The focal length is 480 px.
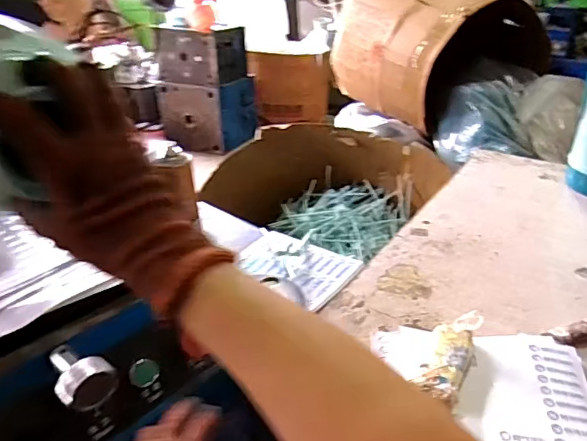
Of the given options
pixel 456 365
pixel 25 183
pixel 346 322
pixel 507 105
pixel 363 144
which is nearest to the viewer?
pixel 25 183

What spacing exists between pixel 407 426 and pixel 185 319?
13.3cm

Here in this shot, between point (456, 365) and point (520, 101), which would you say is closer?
point (456, 365)

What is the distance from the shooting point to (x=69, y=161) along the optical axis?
11.42 inches

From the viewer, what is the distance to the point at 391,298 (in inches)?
29.38

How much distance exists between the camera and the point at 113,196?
0.302 m

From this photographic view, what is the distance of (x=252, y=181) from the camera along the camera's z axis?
4.597ft

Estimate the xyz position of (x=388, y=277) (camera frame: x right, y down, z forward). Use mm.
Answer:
(162, 96, 788)

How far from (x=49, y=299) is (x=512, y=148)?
4.112 ft

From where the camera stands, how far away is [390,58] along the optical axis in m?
1.644

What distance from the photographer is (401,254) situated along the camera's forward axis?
84.5 cm

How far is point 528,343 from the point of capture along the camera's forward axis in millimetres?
617

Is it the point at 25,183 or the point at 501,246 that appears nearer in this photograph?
the point at 25,183

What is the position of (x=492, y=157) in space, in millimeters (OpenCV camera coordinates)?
(551, -174, 1264)

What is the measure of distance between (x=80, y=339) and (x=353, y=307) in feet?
1.184

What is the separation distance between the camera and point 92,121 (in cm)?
31.0

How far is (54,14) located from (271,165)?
25.62 inches

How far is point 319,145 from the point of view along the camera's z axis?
1.455 meters

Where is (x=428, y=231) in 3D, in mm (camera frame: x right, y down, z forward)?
(271, 22, 924)

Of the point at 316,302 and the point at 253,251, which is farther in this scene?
the point at 253,251

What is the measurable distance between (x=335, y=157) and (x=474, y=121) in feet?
1.477

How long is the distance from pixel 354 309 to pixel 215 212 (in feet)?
1.487

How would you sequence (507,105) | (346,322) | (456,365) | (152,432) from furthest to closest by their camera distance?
(507,105) → (346,322) → (456,365) → (152,432)
